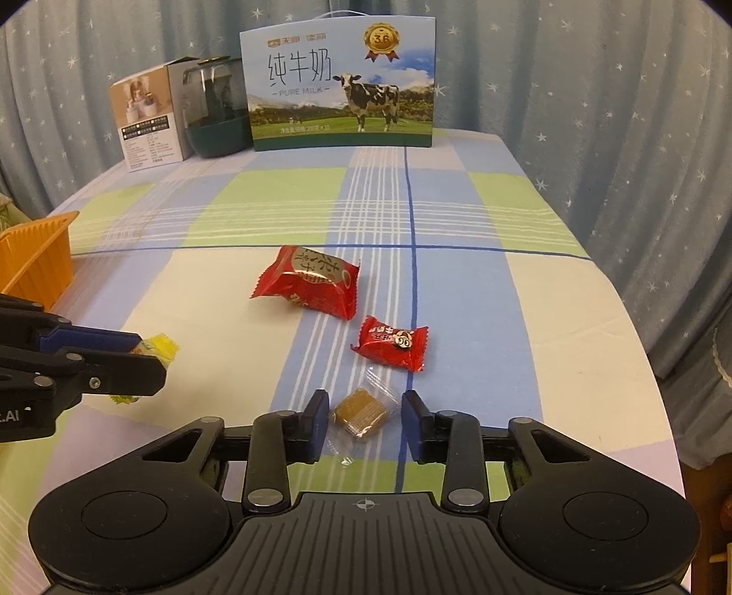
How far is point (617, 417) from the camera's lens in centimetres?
15.7

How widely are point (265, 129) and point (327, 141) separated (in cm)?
10.0

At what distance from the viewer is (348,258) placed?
266mm

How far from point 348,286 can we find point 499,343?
0.102 meters

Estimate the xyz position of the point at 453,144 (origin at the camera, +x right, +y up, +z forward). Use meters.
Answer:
(0.136, 0.264, 0.468)

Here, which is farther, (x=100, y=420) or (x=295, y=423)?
(x=100, y=420)

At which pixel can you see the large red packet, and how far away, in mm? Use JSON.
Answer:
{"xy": [311, 282], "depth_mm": 210}

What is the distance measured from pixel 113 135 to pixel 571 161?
1.163m

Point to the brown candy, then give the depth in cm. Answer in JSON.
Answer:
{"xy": [359, 413], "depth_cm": 16.6}

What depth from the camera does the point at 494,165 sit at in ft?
1.341

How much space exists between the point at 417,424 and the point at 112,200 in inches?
21.88

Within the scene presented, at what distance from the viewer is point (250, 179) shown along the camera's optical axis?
0.393 meters

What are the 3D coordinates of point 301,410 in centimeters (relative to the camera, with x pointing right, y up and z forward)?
(-3.4, -5.0, 17.6)

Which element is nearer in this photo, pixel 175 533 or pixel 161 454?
pixel 175 533

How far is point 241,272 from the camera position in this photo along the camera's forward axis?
0.851 feet

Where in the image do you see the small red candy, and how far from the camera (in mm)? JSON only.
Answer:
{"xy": [391, 344], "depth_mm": 185}

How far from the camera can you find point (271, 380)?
0.190 m

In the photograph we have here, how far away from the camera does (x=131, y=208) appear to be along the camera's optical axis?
370 millimetres

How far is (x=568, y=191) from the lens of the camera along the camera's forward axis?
639 mm

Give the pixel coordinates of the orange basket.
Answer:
(34,256)
